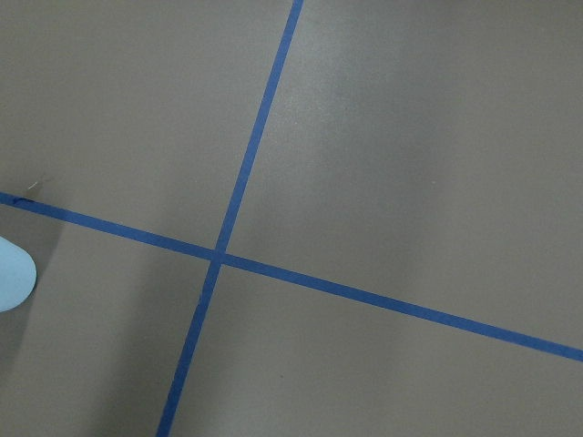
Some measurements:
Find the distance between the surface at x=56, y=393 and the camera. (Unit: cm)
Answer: Estimated at 35.0 centimeters.
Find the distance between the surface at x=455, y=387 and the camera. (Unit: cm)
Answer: Looks like 37.0 centimeters.
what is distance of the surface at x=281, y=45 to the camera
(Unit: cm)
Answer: Roughly 43.1 centimeters.
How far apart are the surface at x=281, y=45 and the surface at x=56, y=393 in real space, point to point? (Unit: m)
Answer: Around 0.383 meters, point to point.
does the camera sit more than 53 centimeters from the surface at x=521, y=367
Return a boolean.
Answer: false
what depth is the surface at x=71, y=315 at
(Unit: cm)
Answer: About 36.4 centimeters from the camera.
